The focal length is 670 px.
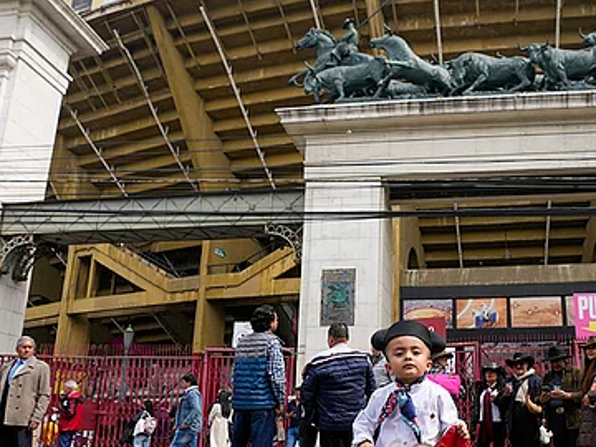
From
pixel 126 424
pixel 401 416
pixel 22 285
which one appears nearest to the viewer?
pixel 401 416

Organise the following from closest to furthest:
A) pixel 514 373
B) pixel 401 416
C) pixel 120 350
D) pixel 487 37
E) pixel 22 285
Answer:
pixel 401 416, pixel 514 373, pixel 22 285, pixel 487 37, pixel 120 350

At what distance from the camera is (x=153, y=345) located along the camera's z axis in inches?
1506

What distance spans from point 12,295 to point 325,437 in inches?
583

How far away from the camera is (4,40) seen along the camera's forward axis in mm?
19875

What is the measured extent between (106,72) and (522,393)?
1033 inches

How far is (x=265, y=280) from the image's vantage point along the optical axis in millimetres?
27261

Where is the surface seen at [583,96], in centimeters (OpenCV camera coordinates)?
(652, -291, 1472)

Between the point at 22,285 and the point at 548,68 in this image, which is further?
the point at 22,285

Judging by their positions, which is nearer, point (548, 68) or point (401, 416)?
point (401, 416)

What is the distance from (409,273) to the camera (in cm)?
2607

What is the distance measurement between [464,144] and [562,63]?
3139 mm

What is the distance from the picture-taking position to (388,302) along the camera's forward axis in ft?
51.4

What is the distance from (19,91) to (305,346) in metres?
11.0

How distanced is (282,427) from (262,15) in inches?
706

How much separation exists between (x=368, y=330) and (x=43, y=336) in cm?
2975

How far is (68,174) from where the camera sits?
106ft

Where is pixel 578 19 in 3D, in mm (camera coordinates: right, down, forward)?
(10588, -7736, 24498)

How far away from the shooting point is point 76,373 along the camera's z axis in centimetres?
1515

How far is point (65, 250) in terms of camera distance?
3473 centimetres

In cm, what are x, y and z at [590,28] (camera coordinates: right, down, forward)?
(1118, -747, 2476)

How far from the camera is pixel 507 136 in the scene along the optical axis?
50.6 ft

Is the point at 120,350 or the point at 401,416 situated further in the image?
the point at 120,350
